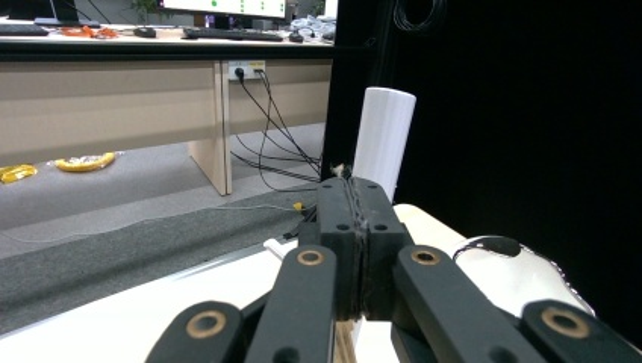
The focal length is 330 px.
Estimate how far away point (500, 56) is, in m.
0.85
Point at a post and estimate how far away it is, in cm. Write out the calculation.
Position in the image: (385, 136)
Endpoints: (371, 180), (392, 90)
Size in the image = sqrt((392 - 371)^2 + (180 - 90)^2) = 92 px
Actual size ≈ 3.4 cm
Distance = focal length * actual size / size in the image = 330 * 3.4 / 92 = 12.2 cm
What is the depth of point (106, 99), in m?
1.18
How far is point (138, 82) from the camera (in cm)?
121.5
